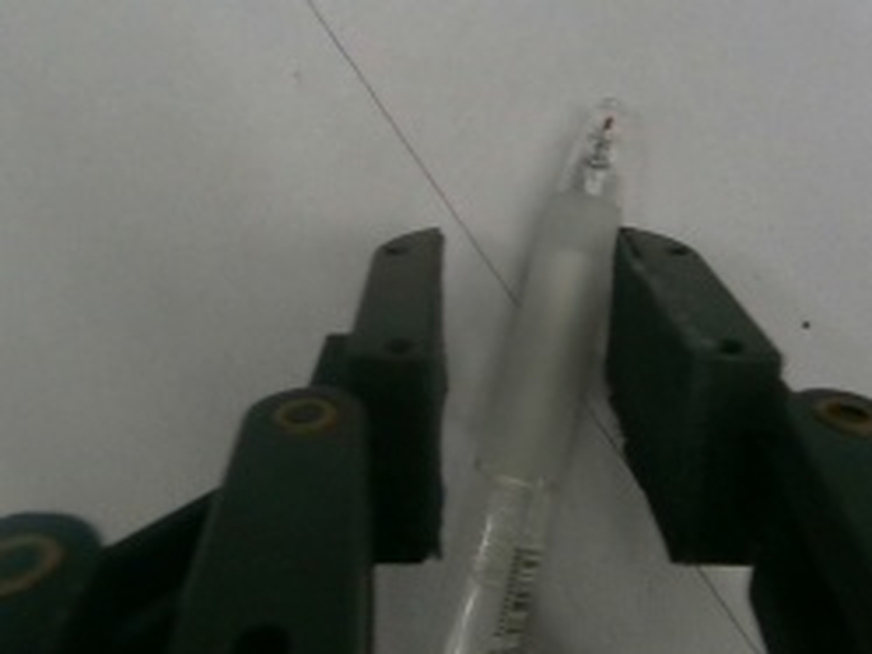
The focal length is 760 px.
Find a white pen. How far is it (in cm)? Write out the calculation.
Location: (551, 365)
Endpoints: (499, 378), (581, 400)
Size in pixels = √((581 − 499)² + (400 − 378)²) = 85 px
Real size ≈ 1.2 cm
Depth = focal length × real size / size in pixels = 760 × 1.2 / 85 = 10.7 cm
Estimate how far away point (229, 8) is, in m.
0.121
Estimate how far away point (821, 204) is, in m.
0.114
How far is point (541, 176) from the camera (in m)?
0.115
